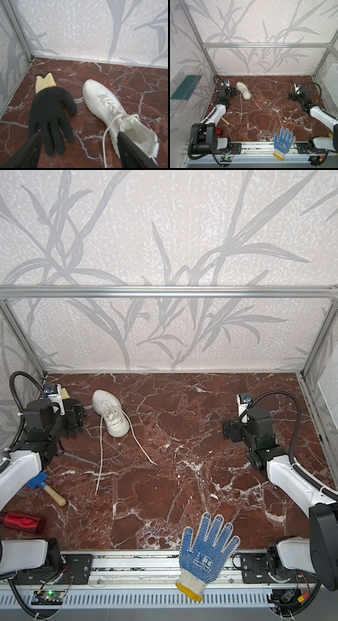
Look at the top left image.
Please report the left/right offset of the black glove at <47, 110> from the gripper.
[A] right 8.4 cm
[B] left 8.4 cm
B
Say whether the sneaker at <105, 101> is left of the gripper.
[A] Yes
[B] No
B
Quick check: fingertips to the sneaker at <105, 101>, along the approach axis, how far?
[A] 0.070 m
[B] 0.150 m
B
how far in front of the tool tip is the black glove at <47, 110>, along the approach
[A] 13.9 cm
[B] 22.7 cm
A
